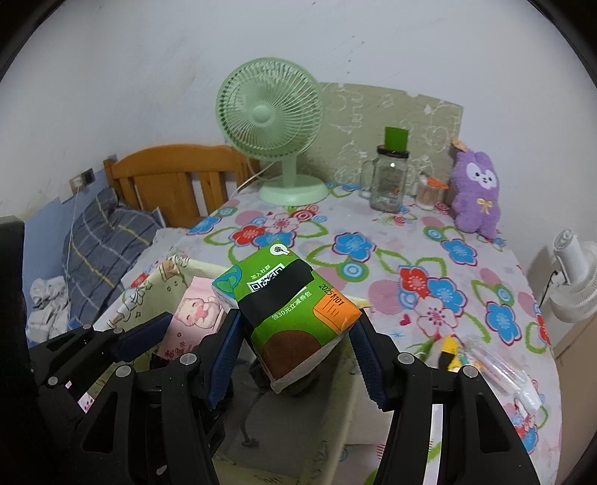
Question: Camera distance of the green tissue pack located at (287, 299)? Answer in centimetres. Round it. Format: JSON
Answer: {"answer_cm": 11}

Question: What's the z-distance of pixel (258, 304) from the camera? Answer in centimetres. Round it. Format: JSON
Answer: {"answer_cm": 11}

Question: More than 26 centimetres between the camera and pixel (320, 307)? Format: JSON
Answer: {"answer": false}

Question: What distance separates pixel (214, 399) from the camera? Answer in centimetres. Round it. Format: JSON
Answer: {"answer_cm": 7}

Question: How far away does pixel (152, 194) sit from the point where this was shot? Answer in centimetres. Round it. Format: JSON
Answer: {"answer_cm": 86}

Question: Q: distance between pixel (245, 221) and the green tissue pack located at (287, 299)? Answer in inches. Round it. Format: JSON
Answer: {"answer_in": 15}

